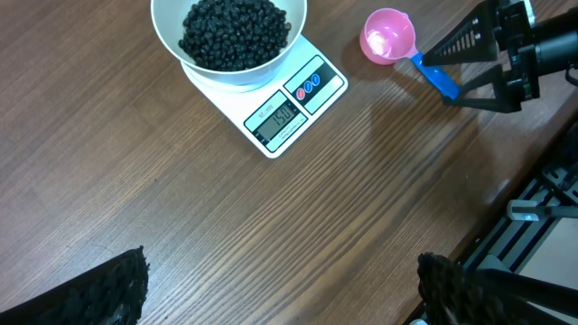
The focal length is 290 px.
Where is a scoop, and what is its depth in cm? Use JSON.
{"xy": [388, 32], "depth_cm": 41.2}
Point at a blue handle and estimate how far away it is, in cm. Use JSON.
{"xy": [434, 73], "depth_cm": 39.7}
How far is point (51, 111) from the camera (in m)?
0.39
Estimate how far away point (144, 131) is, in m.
0.39
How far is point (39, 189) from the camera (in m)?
0.37
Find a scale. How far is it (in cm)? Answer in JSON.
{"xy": [274, 111], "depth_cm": 38.0}
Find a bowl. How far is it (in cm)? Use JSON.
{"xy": [173, 14], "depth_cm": 34.4}
